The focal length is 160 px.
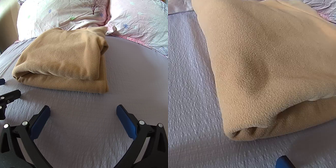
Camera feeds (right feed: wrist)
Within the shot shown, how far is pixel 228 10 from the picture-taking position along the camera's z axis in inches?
5.77

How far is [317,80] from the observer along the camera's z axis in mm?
122

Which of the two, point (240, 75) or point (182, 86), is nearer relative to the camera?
point (240, 75)

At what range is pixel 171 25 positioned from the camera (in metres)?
0.24

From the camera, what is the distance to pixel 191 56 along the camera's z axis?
178 millimetres

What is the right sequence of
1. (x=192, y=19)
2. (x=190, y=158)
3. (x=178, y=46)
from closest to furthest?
(x=190, y=158), (x=178, y=46), (x=192, y=19)

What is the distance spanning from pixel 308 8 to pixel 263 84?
0.701 ft

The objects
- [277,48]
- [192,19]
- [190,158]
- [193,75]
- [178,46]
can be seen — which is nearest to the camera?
[190,158]

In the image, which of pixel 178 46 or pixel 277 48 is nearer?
pixel 277 48

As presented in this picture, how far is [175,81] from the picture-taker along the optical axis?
0.484 ft

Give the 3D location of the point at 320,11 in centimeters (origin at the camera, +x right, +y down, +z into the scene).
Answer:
(23.1, -23.7, 43.4)

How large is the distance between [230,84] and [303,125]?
0.254ft

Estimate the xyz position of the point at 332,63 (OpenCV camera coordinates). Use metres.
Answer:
(0.086, -0.025, 0.151)

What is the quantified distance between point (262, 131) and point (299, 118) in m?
0.04

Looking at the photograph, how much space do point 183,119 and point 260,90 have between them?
0.07 m

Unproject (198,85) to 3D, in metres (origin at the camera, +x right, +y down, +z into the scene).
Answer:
(-0.052, 0.000, 0.149)

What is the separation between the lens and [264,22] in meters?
0.15

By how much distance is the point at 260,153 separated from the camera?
4.46 inches

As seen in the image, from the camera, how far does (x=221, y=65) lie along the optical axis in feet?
0.36

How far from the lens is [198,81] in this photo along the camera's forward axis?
0.15m

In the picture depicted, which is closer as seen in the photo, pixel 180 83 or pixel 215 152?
pixel 215 152

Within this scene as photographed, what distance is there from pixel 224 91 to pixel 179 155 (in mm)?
58
